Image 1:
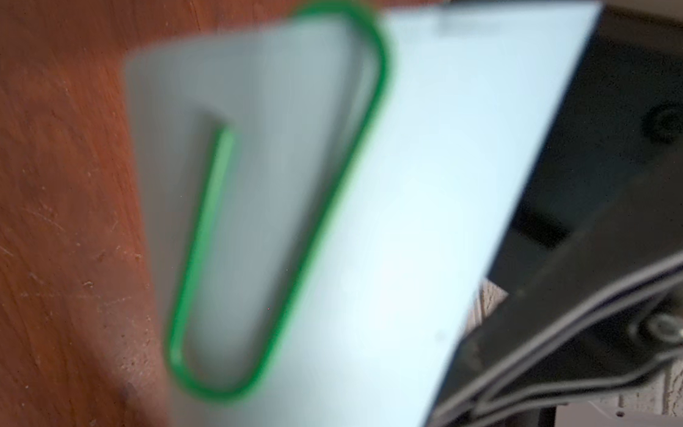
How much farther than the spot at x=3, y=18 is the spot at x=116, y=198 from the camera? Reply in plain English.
The spot at x=116, y=198 sits deeper in the scene than the spot at x=3, y=18, by 3.6 cm.

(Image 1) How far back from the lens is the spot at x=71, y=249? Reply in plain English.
Seen from the camera, the spot at x=71, y=249 lies at a depth of 15.2 cm.

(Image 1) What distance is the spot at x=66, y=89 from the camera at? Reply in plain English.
The distance between the camera and the spot at x=66, y=89 comes out to 15.5 cm.

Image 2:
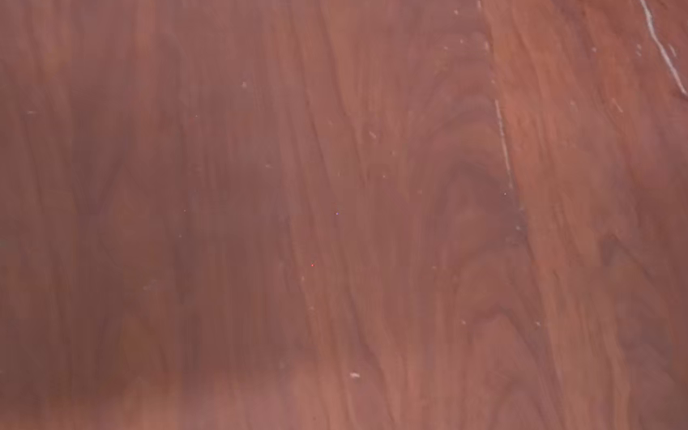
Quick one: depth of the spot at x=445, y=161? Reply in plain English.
The distance from the camera to the spot at x=445, y=161 is 22.6 cm.

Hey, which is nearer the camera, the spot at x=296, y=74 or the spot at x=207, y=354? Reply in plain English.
In the comparison between the spot at x=296, y=74 and the spot at x=207, y=354, the closer to the camera is the spot at x=207, y=354.

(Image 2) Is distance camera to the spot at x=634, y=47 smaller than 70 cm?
Yes.

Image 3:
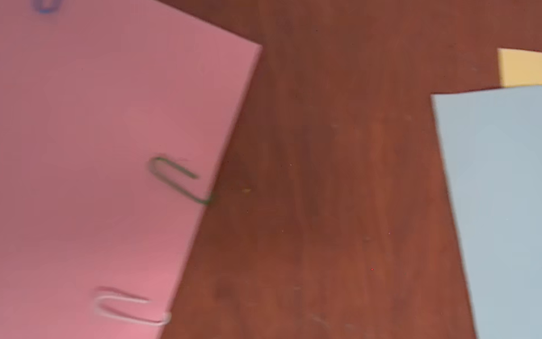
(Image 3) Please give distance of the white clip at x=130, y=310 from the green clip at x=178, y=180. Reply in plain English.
Taking depth into account, the white clip at x=130, y=310 and the green clip at x=178, y=180 are 5.7 cm apart.

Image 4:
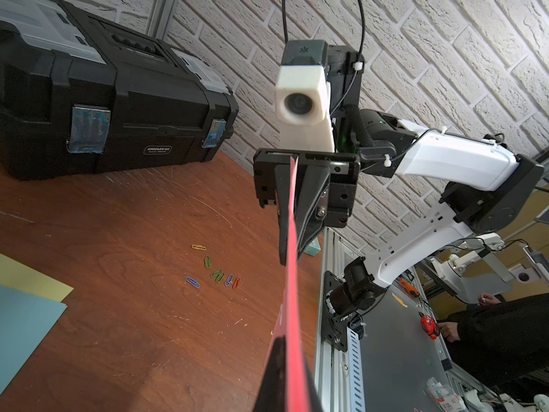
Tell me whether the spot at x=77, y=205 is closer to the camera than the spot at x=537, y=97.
Yes.

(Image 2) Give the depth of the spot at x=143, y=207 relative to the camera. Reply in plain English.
From the lens, the spot at x=143, y=207 is about 18.1 cm away.

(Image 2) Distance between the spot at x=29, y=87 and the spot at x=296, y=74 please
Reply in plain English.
The distance separating the spot at x=29, y=87 and the spot at x=296, y=74 is roughly 9.6 cm.

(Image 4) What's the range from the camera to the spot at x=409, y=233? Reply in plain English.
As far as I can tell, the spot at x=409, y=233 is 43.6 cm from the camera.

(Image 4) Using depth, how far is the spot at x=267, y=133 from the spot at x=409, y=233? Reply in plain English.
In the real scene, the spot at x=267, y=133 and the spot at x=409, y=233 are separated by 47.6 cm, point to point.

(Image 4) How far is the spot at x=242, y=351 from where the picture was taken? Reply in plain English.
Along the camera's viewing axis, the spot at x=242, y=351 is 37.4 cm out.

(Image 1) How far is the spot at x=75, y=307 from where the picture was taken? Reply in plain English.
The range from the camera to the spot at x=75, y=307 is 15.3 cm.

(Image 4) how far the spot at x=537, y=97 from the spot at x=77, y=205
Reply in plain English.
The actual distance between the spot at x=537, y=97 and the spot at x=77, y=205 is close to 97.4 cm.

